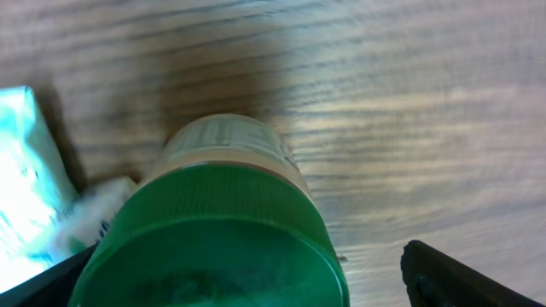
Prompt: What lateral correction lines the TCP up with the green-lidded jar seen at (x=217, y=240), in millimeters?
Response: Left: 11 millimeters

